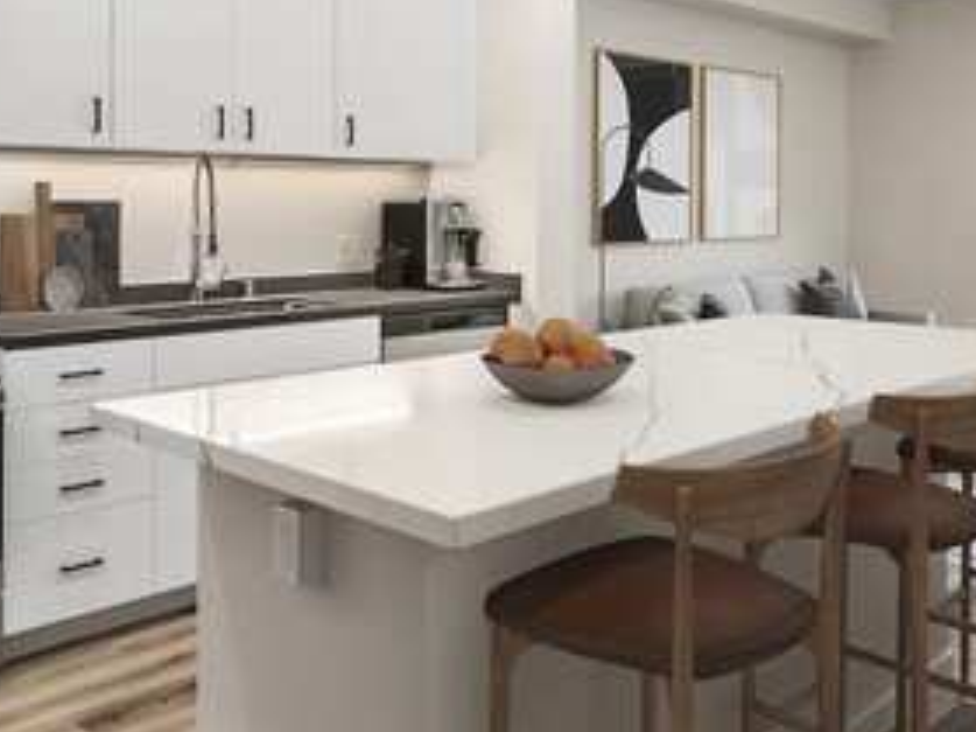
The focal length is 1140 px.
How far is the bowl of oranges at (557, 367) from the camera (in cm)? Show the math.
Endpoints: (481, 358), (633, 358)
Real size ≈ 28.6 cm
Apparent size = 633 - 481 = 152 px
Distance from the camera = focal length × real size / apparent size = 1140 × 28.6 / 152 = 214.5 cm
